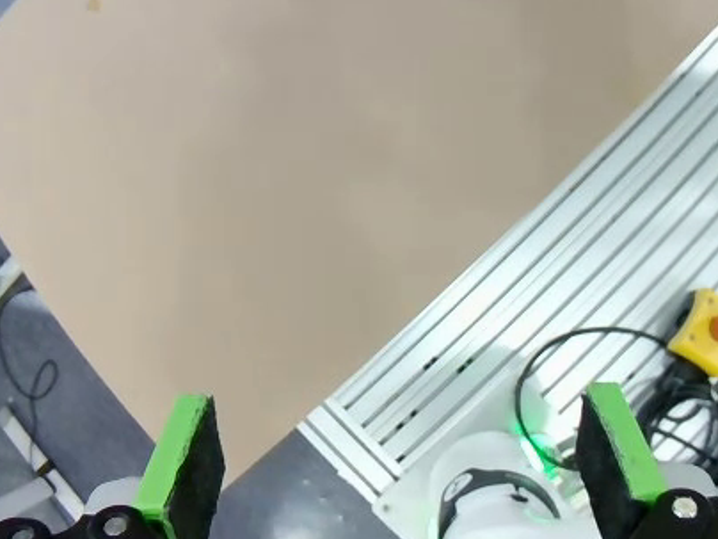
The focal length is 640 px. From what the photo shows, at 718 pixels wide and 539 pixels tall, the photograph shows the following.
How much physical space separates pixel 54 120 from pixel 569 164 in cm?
55.4

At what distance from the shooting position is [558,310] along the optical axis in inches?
28.53

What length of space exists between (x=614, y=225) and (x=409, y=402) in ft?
1.05

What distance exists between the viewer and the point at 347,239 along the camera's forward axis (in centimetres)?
61.7

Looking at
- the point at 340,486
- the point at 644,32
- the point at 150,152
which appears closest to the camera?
the point at 644,32

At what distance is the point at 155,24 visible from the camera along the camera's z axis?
2.105 ft

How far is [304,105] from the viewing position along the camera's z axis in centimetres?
62.1

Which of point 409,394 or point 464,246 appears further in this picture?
point 409,394

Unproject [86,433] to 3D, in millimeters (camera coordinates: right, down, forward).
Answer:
(-740, 448, 1610)

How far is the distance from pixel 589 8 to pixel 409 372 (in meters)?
0.45

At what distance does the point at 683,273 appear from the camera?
705 millimetres

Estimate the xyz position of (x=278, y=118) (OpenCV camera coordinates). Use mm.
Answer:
(-81, -149, 625)

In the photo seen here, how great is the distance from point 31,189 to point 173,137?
0.19 m

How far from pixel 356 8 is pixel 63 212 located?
0.38m

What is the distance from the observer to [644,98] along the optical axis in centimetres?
57.6

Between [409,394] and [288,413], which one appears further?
[409,394]

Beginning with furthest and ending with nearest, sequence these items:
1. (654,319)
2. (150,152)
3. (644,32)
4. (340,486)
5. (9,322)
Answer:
(9,322) → (340,486) → (654,319) → (150,152) → (644,32)

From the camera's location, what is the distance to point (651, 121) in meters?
0.70

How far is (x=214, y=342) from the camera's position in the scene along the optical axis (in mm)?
637

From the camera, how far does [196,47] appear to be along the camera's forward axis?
2.085 feet

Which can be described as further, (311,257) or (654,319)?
(654,319)

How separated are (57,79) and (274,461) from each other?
1.12 metres

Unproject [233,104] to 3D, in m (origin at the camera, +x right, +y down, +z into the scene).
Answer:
(-0.128, -0.166, 0.631)
